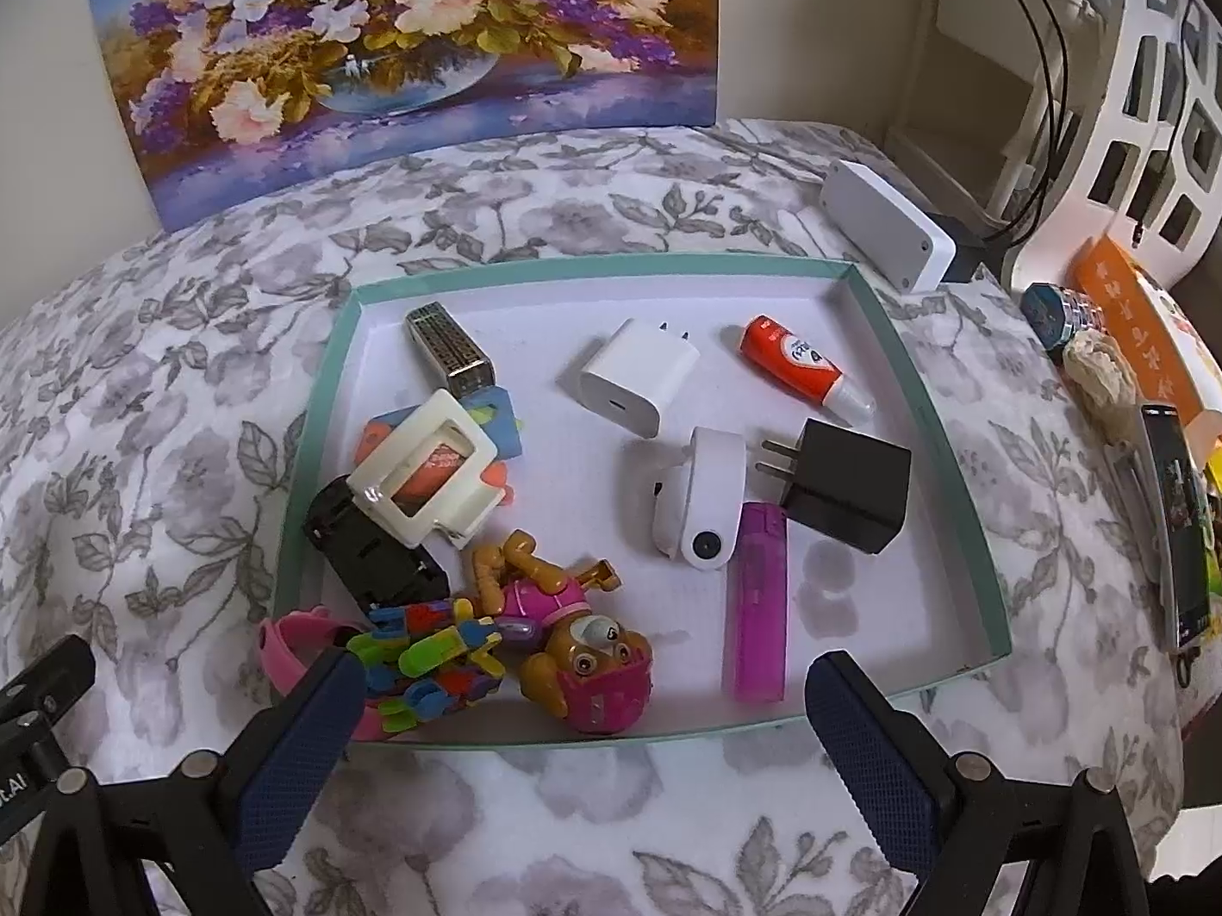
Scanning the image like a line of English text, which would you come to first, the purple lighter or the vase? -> the vase
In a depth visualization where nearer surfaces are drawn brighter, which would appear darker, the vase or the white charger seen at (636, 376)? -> the vase
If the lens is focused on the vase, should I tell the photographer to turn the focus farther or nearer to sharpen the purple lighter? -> nearer
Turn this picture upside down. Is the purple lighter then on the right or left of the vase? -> left
